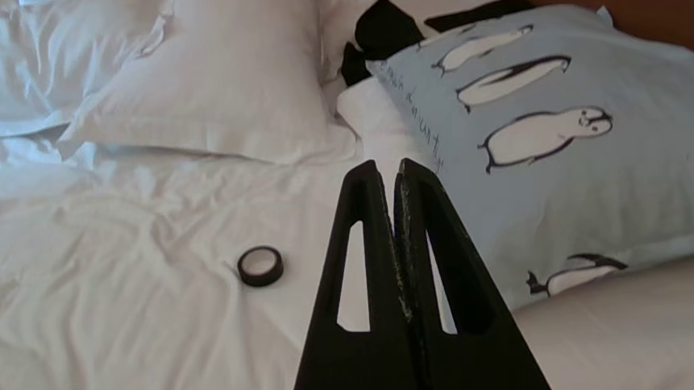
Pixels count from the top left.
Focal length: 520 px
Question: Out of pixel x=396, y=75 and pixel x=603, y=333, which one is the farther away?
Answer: Pixel x=396, y=75 sits farther back.

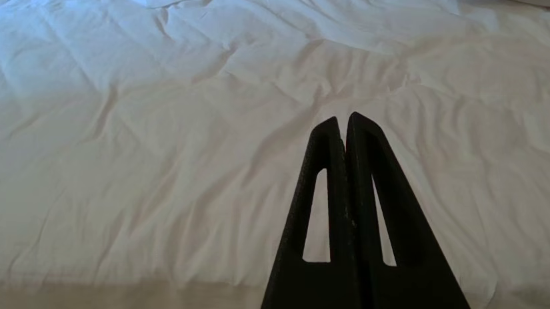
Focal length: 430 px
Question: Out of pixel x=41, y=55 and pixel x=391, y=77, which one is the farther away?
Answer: Pixel x=41, y=55 sits farther back.

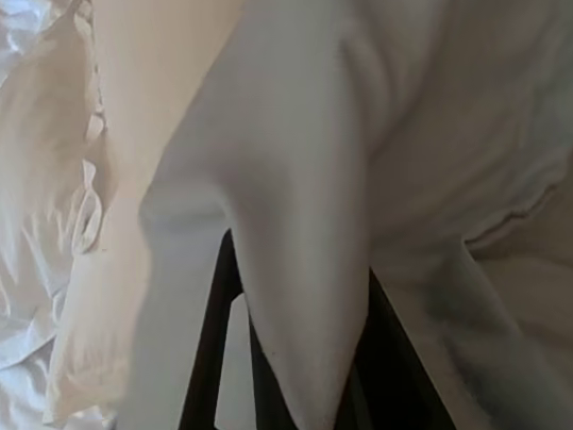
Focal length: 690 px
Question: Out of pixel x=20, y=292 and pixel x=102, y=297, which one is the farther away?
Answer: Pixel x=20, y=292 sits farther back.

